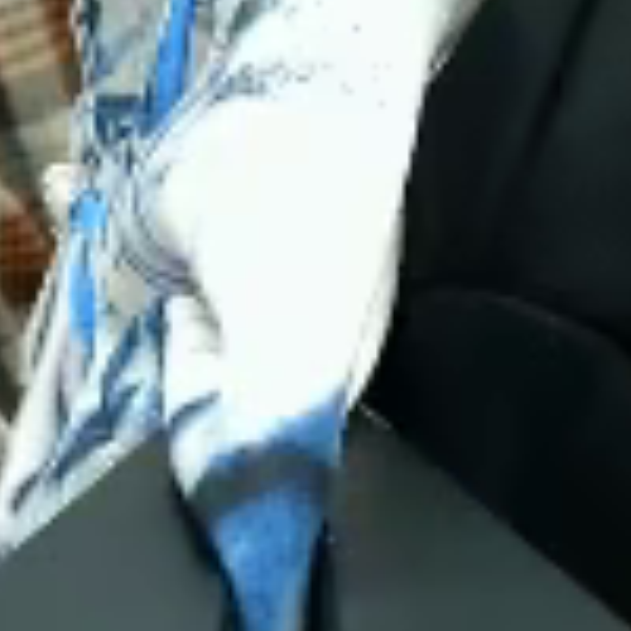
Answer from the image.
| the point at (3, 268) observed depth | 93.5 cm. |
| sensor-to-point at (3, 224) distance | 93.2 cm. |
| depth at the point at (47, 129) | 96.8 cm. |
| Euclidean the point at (59, 34)–the point at (47, 129) | 6.5 cm. |
| the point at (3, 268)–the point at (3, 224) distance | 2.9 cm. |
| sensor-to-point at (59, 34) distance | 96.5 cm. |
